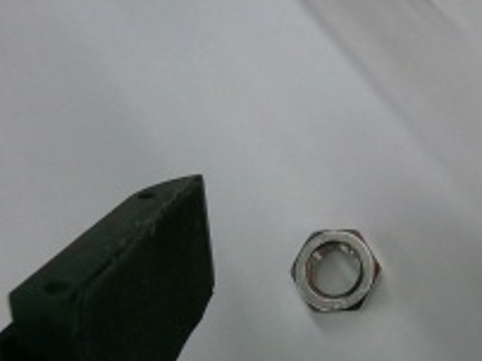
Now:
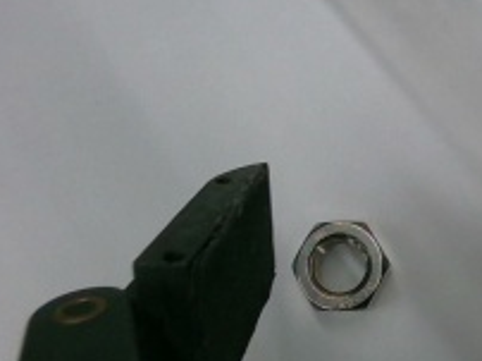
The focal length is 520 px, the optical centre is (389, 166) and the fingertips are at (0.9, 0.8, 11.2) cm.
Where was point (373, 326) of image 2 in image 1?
[367, 327]
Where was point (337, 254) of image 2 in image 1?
[331, 259]
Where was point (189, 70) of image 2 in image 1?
[189, 89]
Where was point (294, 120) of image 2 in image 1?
[290, 136]
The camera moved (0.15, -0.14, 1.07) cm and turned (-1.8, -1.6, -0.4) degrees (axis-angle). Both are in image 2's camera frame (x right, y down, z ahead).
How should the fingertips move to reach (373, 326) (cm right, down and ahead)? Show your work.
Same point in image 1: (367, 327)
Lens distortion: small
Corrected for the turn = (367, 327) rotated by (1.8, 1.6, 0.4) degrees = (381, 309)
Disparity in y = 309 − 326 = -17 px
Pixels from centre = 309 − 166 = 143 px
Depth = (focal length × move down − pixels from centre × move ahead) / disparity = (520 × (-0.14) − 143 × 1.07) / (-17) = (-72.8 − 153.01) / (-17) = -225.81 / (-17) = 13.3 cm
Right of the camera = (x − centre x) × depth / focal length = (373 − 389) × 13.3 / 520 = -0.4 cm
Down from the camera = (y − centre y) × depth / focal length = (326 − 166) × 13.3 / 520 = 4.1 cm
Offset = (right, down, depth) − fingertips = (-0.4, 4.1, 13.3) − (0.9, 0.8, 11.2) = (-1.3, 3.3, 2.1) cm
Would closing now pinch that exact spot? no
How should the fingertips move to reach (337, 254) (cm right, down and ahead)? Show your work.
Same point in image 1: (331, 259)
Lens distortion: small
Corrected for the turn = (331, 259) rotated by (1.8, 1.6, 0.4) degrees = (345, 242)
Disparity in y = 242 − 254 = -12 px
Pixels from centre = 242 − 166 = 76 px
Depth = (focal length × move down − pixels from centre × move ahead) / disparity = (520 × (-0.14) − 76 × 1.07) / (-12) = (-72.8 − 81.32) / (-12) = -154.12 / (-12) = 12.8 cm
Right of the camera = (x − centre x) × depth / focal length = (337 − 389) × 12.8 / 520 = -1.3 cm
Down from the camera = (y − centre y) × depth / focal length = (254 − 166) × 12.8 / 520 = 2.2 cm
Offset = (right, down, depth) − fingertips = (-1.3, 2.2, 12.8) − (0.9, 0.8, 11.2) = (-2.2, 1.4, 1.6) cm
Would closing now pinch that exact spot? maybe
